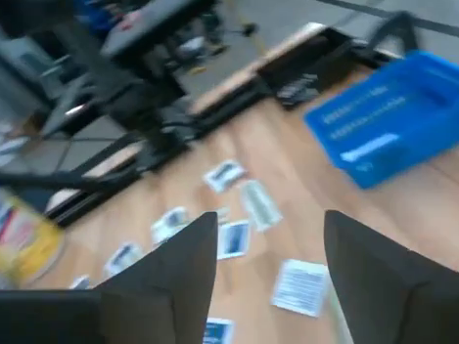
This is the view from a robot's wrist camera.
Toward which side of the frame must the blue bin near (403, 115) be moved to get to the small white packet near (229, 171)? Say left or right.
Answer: left
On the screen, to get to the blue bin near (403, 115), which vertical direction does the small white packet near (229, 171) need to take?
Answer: up
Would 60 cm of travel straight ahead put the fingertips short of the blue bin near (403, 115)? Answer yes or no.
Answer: no
